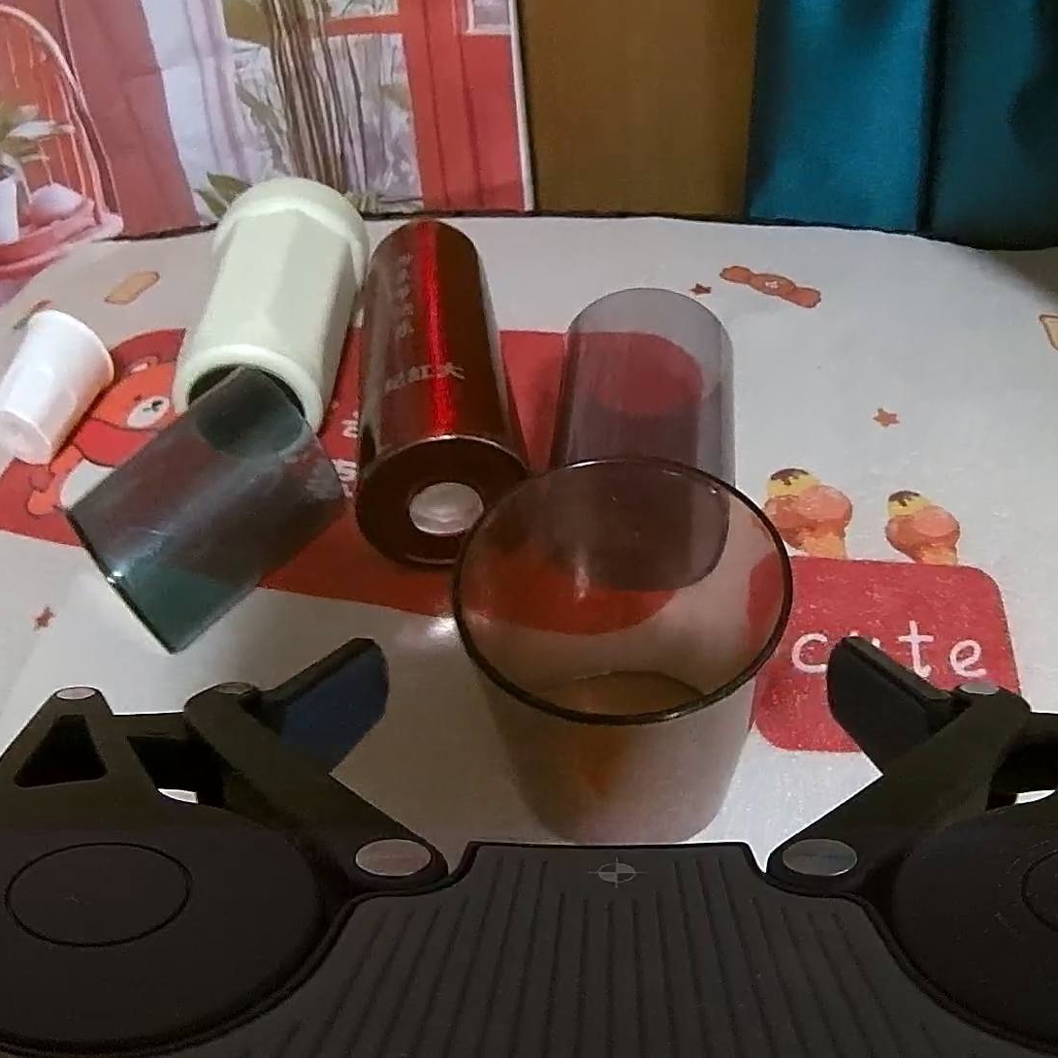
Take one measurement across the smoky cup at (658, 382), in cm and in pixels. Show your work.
Real size ≈ 6.0 cm
Endpoints: (563, 373), (732, 389)
Size in pixels = √((732 - 563)² + (389 - 373)²) = 170 px
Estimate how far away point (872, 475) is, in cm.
28.6
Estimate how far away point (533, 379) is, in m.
0.340
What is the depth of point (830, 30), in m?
0.357
